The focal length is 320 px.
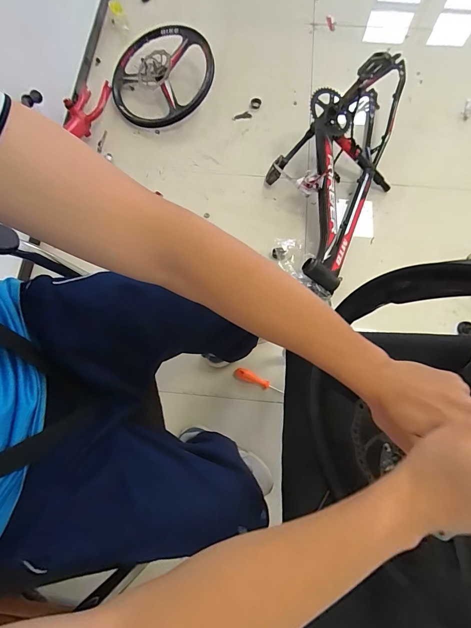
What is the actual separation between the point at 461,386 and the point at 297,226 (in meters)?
0.949

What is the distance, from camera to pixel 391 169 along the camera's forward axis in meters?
1.382

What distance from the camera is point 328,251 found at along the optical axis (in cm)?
104.9

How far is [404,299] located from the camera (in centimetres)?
43.1

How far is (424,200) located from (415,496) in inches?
49.54

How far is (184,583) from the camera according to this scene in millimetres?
237

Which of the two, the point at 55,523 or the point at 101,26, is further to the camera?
the point at 101,26

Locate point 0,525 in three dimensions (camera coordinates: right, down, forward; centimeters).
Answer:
(-28.9, 26.0, 39.8)

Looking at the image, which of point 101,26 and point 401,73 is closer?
point 401,73

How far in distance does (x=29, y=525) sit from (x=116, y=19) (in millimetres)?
1825

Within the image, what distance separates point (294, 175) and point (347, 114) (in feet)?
0.912

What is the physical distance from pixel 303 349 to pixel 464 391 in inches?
5.99

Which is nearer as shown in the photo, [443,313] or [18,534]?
[18,534]

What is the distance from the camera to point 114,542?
1.358 feet

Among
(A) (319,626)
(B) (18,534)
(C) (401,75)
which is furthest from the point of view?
(C) (401,75)

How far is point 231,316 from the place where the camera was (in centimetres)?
30.0

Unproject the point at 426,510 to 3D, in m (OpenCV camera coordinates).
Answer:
(0.132, 0.136, 0.223)

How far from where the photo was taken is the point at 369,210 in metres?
1.211

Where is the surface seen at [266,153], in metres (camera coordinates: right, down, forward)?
(0.121, -0.632, 1.271)

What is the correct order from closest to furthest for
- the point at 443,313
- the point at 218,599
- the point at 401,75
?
the point at 218,599 → the point at 443,313 → the point at 401,75

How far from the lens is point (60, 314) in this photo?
0.464m

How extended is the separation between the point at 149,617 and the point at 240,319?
22.4 centimetres

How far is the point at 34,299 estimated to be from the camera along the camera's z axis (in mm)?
460
